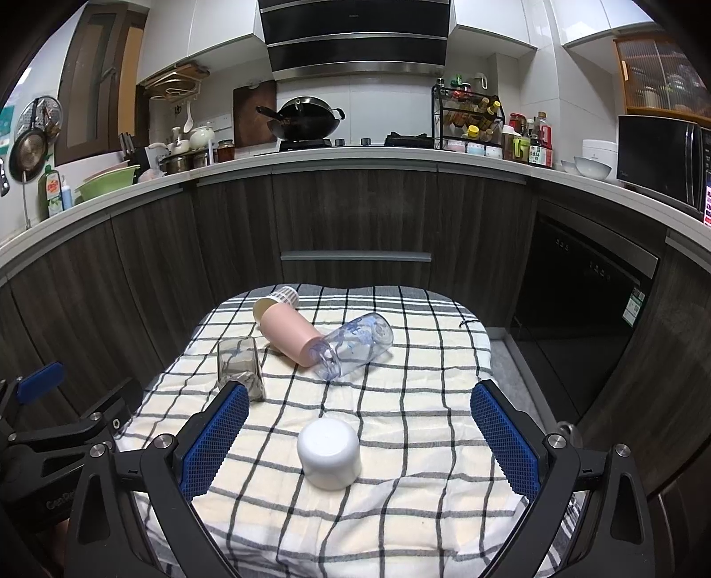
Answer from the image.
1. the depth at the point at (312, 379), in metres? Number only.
0.412
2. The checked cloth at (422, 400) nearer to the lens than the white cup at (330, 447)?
no
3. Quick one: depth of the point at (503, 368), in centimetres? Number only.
106.9
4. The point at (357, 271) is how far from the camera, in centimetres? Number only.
107.4
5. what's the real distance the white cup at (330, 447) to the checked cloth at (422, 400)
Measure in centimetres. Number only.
17.4
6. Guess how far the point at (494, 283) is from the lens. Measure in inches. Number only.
41.3
